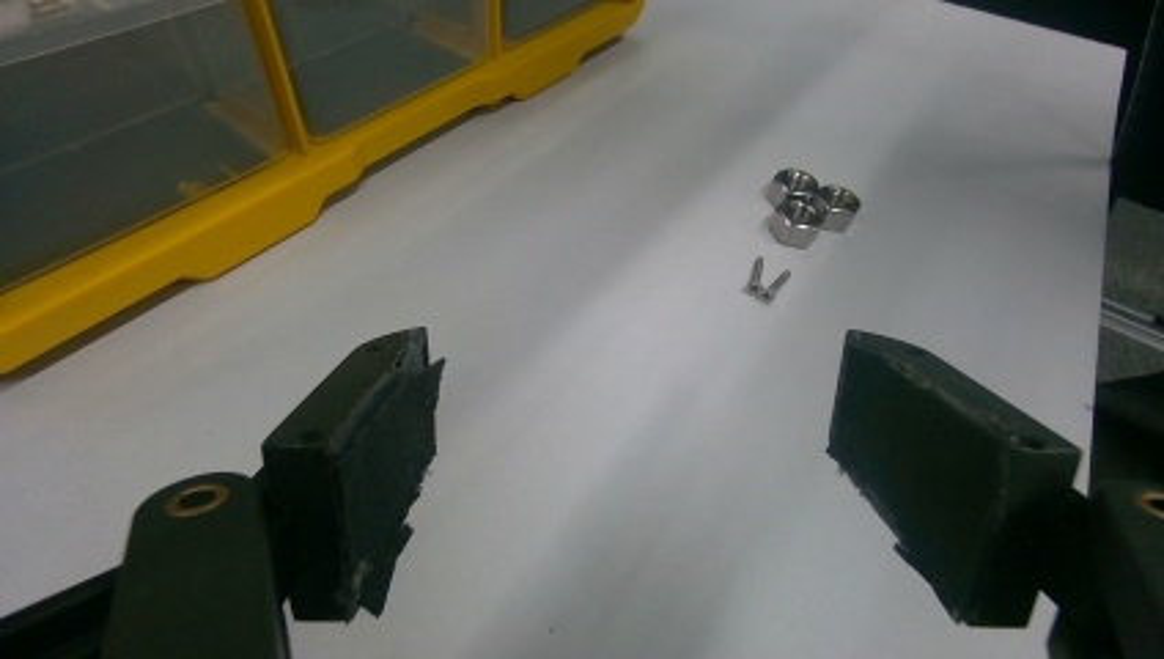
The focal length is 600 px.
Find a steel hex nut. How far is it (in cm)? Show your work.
Pixel: (794, 226)
Opposite edges: (778, 210), (817, 229)
Size in pixels = √((817 − 778)² + (229 − 210)²) = 43 px
Real size ≈ 2.0 cm
Depth = focal length × real size ÷ size in pixels = 600 × 2.0 ÷ 43 = 27.9 cm
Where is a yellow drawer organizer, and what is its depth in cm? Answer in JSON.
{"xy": [199, 113], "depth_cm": 21.2}
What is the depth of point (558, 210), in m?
0.283
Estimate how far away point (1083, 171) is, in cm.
33.9
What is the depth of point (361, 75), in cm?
25.9
